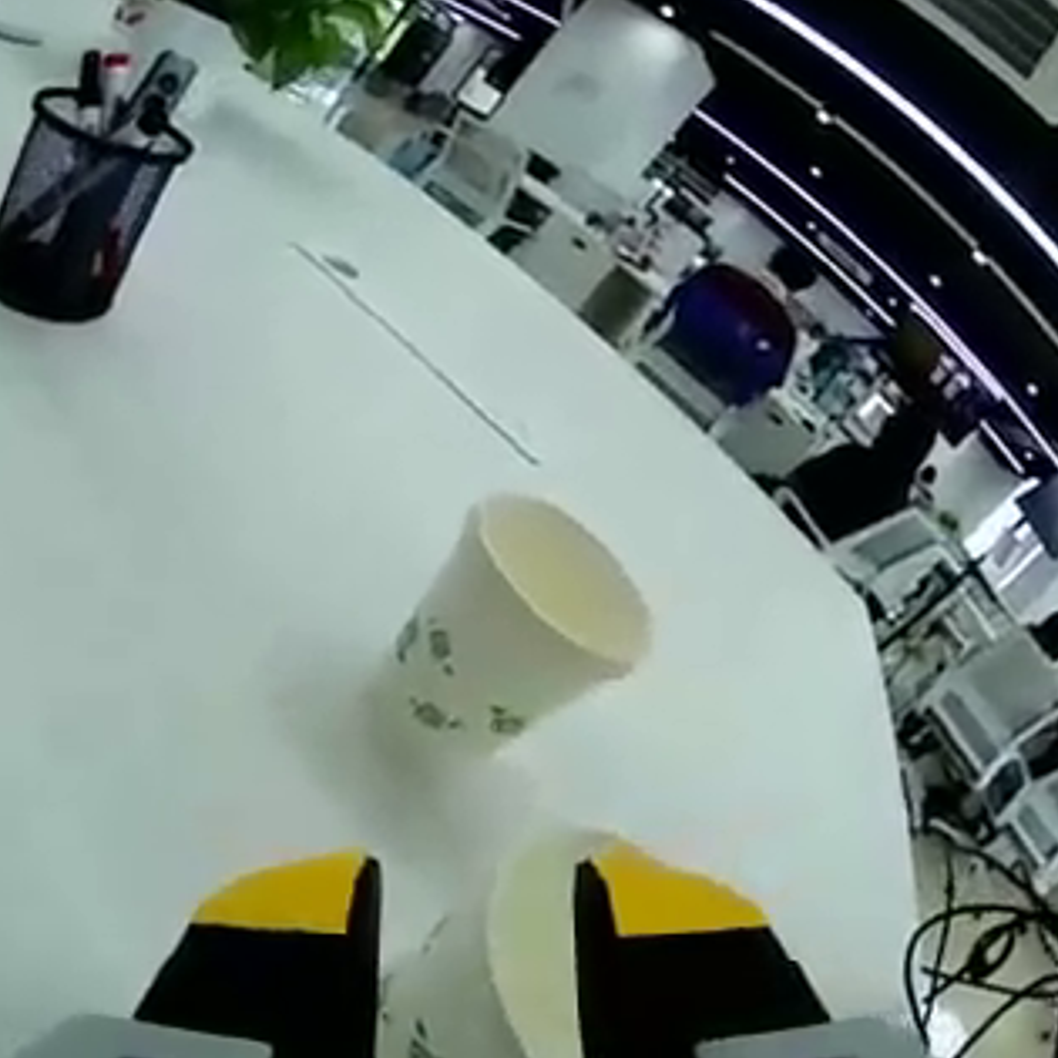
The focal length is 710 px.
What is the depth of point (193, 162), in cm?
58.1
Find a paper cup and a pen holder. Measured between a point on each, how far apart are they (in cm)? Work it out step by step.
Paper cup: at (529, 616), depth ~ 20.2 cm
Pen holder: at (82, 196), depth ~ 26.1 cm
Gap across the image ~ 26.2 cm
Depth gap = 26.1 - 20.2 = 5.9 cm
Total distance = sqrt(gap across the image**2 + depth gap**2) = sqrt(26.2**2 + 5.9**2) = 26.9 cm
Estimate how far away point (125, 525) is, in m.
0.246
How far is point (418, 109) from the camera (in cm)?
457.9
